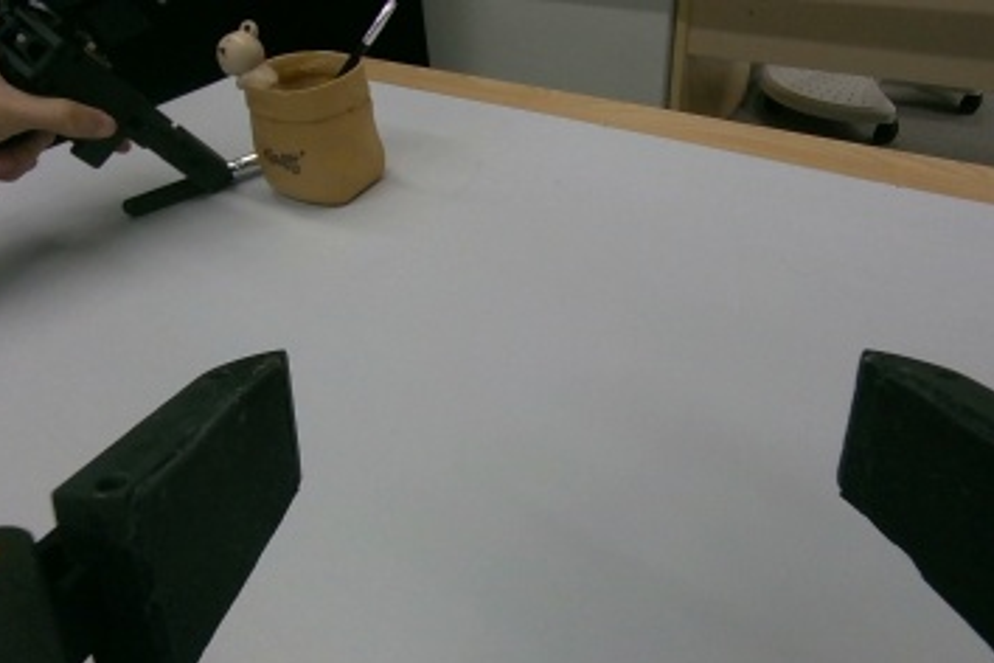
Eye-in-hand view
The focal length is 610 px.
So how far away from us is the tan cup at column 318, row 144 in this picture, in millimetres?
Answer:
About 373 mm.
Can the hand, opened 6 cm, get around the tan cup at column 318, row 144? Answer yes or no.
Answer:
No
